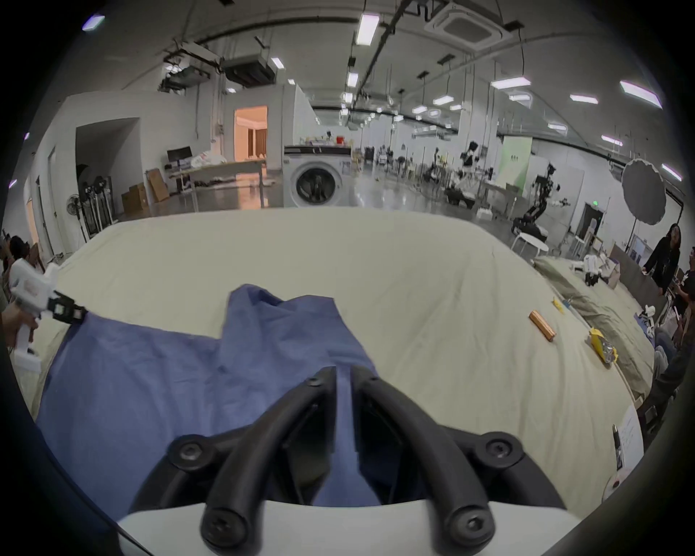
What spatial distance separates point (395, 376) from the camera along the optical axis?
216 millimetres

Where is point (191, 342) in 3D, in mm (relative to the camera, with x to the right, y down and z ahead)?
(-200, 83, 206)

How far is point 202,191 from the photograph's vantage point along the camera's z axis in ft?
13.667

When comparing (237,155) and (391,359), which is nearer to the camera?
(391,359)

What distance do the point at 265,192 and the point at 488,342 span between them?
4.265 meters

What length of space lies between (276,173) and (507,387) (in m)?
6.941

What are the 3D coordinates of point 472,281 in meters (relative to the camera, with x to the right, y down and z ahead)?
(0.271, 0.005, 0.397)

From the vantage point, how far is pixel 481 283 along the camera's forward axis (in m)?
0.393

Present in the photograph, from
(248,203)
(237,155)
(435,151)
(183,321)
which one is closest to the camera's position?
(183,321)

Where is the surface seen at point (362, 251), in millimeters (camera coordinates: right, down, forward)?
(33, -61, 461)

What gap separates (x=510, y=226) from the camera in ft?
11.125

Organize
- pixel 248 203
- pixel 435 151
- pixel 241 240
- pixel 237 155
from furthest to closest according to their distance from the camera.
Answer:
pixel 435 151
pixel 237 155
pixel 248 203
pixel 241 240

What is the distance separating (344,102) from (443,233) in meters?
7.733

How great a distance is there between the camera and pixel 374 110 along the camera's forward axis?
5.647 meters

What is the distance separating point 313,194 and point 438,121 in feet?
23.803

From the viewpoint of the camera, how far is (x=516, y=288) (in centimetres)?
39.1

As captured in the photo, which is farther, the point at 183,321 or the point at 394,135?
the point at 394,135

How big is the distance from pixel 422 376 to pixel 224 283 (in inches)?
13.75

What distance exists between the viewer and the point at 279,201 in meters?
3.032

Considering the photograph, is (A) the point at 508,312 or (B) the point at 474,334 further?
(A) the point at 508,312

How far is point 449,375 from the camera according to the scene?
21.6cm

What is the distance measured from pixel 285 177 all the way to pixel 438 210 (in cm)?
285.3

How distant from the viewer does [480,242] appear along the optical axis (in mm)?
608
